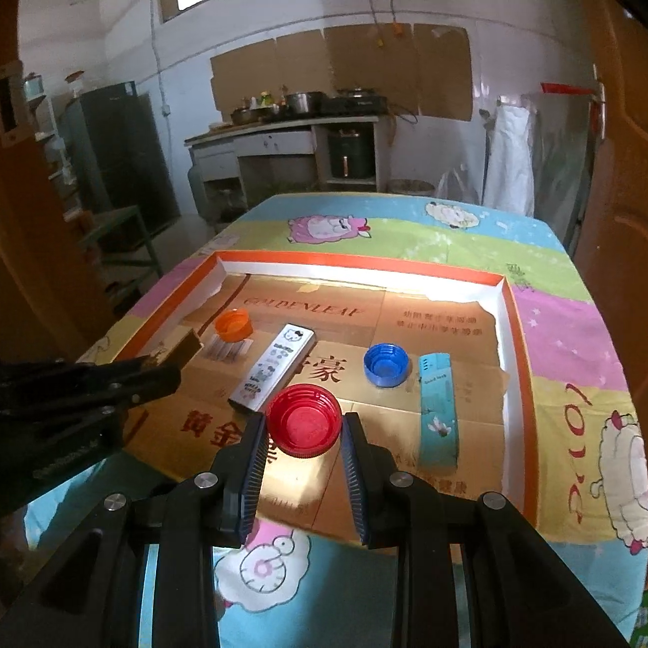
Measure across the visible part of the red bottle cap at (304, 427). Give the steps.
Actual size ≈ 3.1 cm
Opposite edges: (300, 383), (308, 458)
Size in pixels = sqrt((308 - 300)^2 + (458 - 383)^2) = 75 px
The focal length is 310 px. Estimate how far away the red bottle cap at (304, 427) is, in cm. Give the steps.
Depth = focal length * actual size / size in pixels = 310 * 3.1 / 75 = 12.8 cm
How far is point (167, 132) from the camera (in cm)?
205.1
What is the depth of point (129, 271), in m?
1.694
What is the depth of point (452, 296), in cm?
25.6
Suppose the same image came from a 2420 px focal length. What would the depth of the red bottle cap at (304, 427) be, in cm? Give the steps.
Depth = focal length * actual size / size in pixels = 2420 * 3.1 / 75 = 100.0 cm
